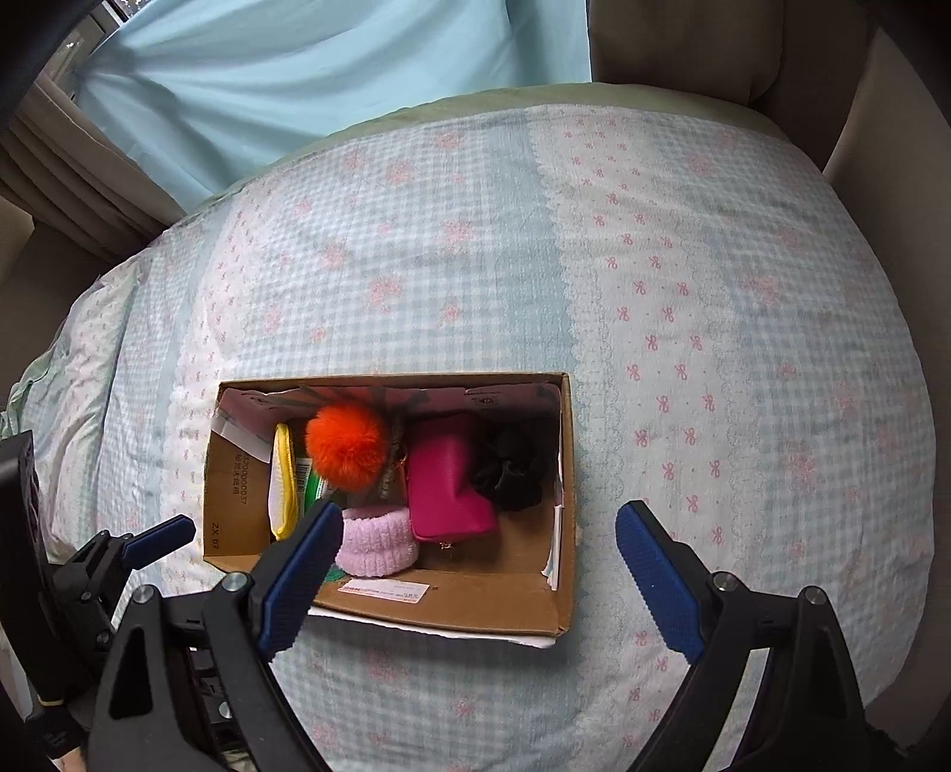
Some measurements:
From the viewpoint of this photo, the black scrunchie is 26.7 cm away.
The physical width of the black scrunchie comes out to 6.0 cm.
The depth of the box is 25.6 cm.
